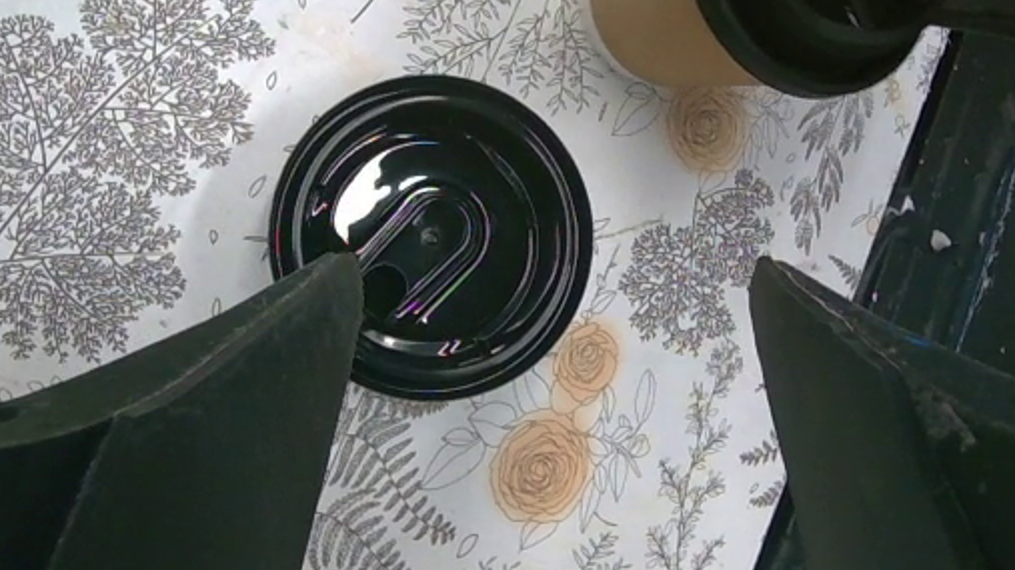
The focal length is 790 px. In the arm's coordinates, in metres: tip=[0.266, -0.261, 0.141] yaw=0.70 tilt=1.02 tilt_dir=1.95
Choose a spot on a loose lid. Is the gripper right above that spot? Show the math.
Loose lid: pixel (429, 235)
Spot straight below the gripper: (417, 260)
Gap right in the picture ≈ 0.003 m
Gap up in the picture ≈ 0.007 m
Picture right, in the arm's axes = (cos(yaw), sin(yaw)) = (cos(0.70), sin(0.70)) = (0.765, 0.644)
Picture up, in the arm's axes = (-sin(yaw), cos(yaw)) = (-0.644, 0.765)
Move = gap right × picture right + gap up × picture up = 0.003 × (0.765, 0.644) + 0.007 × (-0.644, 0.765) = (-0.002, 0.007) m
Goal = tip + move = (0.266, -0.261) + (-0.002, 0.007) = (0.264, -0.254) m
Distance to move = √((-0.002)² + 0.007²) = 0.007 m
Lined up (within 0.02 m)? 0.007 < 0.02, so yes
